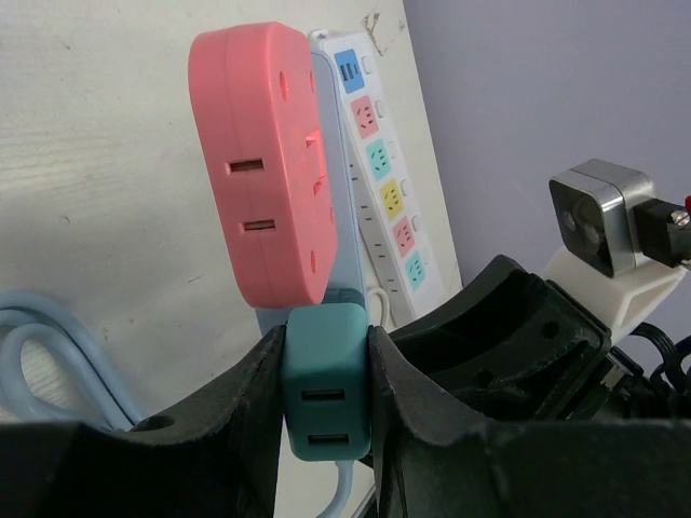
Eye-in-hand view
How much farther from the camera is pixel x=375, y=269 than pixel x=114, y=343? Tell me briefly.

Just about 20.8cm.

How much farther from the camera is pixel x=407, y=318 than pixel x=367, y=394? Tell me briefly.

Just about 33.3cm.

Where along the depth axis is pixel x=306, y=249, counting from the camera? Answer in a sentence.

I'd estimate 10.6cm.

